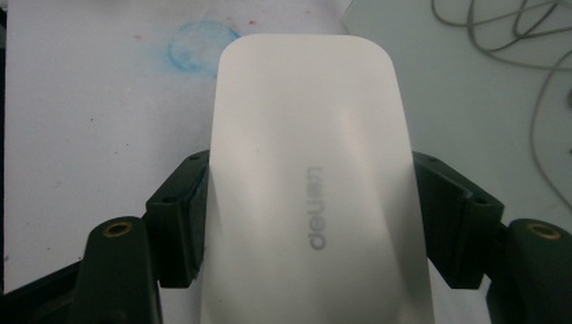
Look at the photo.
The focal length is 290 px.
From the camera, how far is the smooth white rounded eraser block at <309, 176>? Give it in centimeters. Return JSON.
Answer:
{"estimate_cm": 8.5}
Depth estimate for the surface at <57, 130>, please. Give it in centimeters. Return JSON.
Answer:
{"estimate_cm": 14.4}
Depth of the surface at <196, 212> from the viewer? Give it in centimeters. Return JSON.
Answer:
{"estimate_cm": 7.6}
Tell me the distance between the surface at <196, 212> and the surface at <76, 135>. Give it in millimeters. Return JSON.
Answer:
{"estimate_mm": 109}
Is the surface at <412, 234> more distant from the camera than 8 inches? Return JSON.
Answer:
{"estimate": false}
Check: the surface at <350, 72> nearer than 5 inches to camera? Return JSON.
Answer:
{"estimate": true}
